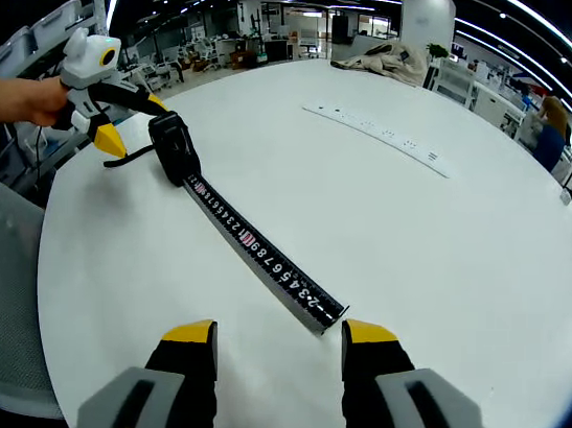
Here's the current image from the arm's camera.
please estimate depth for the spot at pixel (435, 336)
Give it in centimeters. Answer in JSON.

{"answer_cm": 13.5}

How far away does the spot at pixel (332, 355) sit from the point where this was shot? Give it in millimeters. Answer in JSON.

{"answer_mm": 137}

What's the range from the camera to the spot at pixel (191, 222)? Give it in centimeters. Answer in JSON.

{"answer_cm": 22.4}

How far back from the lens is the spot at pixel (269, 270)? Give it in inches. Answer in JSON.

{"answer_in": 6.8}

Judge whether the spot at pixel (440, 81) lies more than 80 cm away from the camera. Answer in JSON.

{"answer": true}

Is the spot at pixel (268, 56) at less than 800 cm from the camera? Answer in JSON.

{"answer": true}

